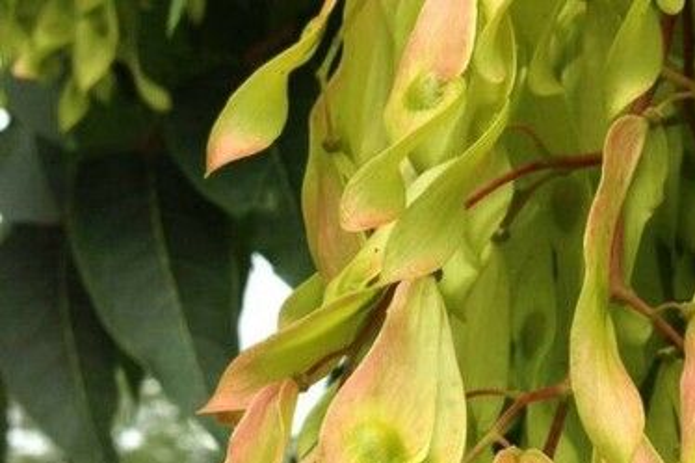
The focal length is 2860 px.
### If you measured the seed pod @ (595,320) with a tape, what would you get along its longest side? Use m. No need to be exact. Digits only.
0.04

### What's the z-distance of the seed pod @ (595,320) from the camera? Use m. No need to be exact. Digits only.
0.33

### Distance, the red stem @ (534,170) to the seed pod @ (595,320)? Use m. No need to be exact. Digits only.
0.04

